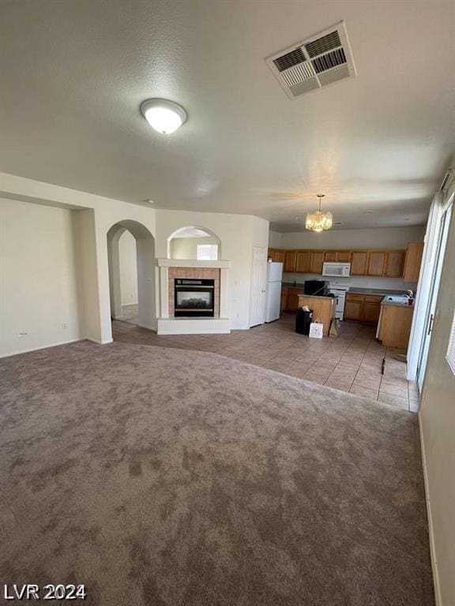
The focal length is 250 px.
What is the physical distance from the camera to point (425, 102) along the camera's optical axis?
5.34 ft

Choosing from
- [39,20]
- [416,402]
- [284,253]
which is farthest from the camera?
[284,253]

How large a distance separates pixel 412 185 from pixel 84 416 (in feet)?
15.8

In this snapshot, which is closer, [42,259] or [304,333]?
[42,259]

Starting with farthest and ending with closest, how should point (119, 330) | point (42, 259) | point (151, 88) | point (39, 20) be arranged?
point (119, 330)
point (42, 259)
point (151, 88)
point (39, 20)

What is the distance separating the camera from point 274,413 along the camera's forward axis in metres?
2.64

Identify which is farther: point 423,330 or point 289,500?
point 423,330

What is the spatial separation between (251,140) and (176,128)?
0.68 m

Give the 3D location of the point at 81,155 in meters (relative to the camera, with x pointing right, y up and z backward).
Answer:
(-1.55, 1.57, -2.65)

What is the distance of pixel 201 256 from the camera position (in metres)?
10.6

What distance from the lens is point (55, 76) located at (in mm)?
1499

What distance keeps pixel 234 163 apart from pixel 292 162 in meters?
0.63

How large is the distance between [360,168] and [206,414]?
3175 mm

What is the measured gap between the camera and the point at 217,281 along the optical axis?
5.67 m

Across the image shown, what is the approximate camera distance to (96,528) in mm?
1465

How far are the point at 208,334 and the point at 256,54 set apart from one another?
4.76 m

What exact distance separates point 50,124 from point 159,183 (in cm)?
155

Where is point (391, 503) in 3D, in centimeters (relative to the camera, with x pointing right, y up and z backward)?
(111, -135, -168)

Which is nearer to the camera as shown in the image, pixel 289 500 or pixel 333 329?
pixel 289 500

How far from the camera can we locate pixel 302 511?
5.25 ft

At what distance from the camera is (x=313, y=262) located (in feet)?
25.8

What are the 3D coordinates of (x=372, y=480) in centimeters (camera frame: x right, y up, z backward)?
(107, -132, -185)

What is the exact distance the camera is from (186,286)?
5621mm
